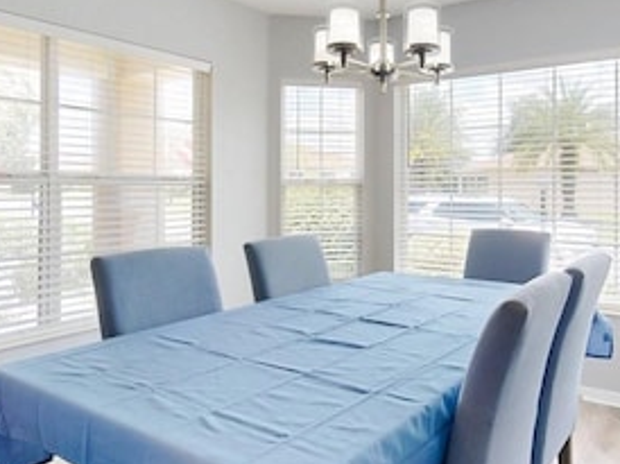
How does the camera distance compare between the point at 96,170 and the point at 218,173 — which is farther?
the point at 218,173

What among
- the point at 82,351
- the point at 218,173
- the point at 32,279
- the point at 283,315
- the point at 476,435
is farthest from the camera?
the point at 218,173

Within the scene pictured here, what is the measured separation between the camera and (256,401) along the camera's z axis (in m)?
1.43

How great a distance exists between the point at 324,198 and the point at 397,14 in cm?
149

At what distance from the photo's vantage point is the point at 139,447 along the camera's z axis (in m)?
1.28

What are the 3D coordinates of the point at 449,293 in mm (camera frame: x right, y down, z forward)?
(654, 272, 2621)

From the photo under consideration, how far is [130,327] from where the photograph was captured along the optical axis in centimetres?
219

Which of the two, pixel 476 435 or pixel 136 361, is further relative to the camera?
pixel 136 361

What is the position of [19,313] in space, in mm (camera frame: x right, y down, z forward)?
(-1440, 392, 3127)

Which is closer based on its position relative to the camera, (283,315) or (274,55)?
(283,315)

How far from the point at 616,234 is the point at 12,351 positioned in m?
3.40

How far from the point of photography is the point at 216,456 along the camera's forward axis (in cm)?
117

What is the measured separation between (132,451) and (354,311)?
1154 millimetres

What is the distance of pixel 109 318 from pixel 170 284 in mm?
262

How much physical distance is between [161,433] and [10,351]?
2.15 meters

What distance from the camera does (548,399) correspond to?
1.74 metres

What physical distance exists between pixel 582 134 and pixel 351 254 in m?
1.92

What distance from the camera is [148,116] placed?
12.0 ft

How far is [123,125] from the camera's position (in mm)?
3523

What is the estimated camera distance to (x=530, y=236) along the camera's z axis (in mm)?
3002

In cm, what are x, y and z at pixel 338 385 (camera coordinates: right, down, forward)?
(8, 39, 151)

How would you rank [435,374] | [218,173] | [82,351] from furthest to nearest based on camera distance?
1. [218,173]
2. [82,351]
3. [435,374]

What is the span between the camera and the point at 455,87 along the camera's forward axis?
158 inches
